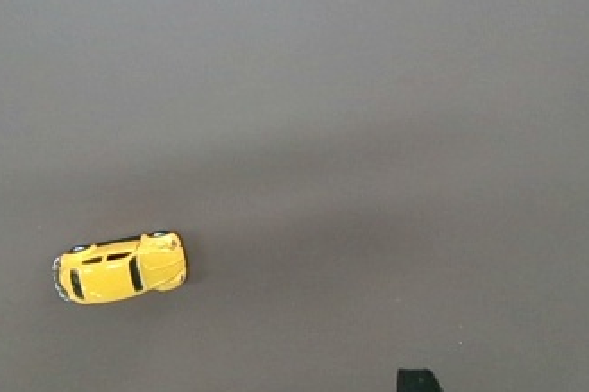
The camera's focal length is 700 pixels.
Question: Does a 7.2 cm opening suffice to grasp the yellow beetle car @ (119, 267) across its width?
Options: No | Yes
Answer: Yes

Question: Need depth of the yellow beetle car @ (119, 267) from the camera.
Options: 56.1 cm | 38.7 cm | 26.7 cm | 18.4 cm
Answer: 56.1 cm

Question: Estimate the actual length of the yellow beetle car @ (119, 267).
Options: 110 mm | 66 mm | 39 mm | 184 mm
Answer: 110 mm

